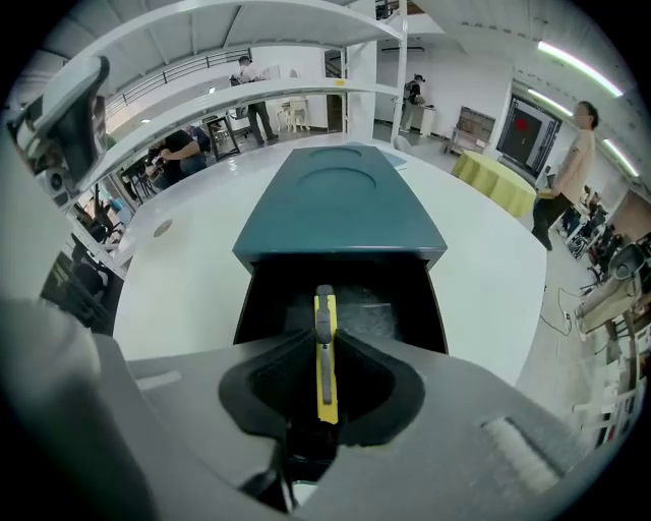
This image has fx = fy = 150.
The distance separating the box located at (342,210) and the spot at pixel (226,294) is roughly 14.6 centimetres.
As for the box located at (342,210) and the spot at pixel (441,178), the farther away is the spot at pixel (441,178).
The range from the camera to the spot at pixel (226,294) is 14.6 centimetres.
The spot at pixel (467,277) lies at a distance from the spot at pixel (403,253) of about 13.2 centimetres.
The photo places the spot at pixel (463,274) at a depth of 14.5 centimetres.
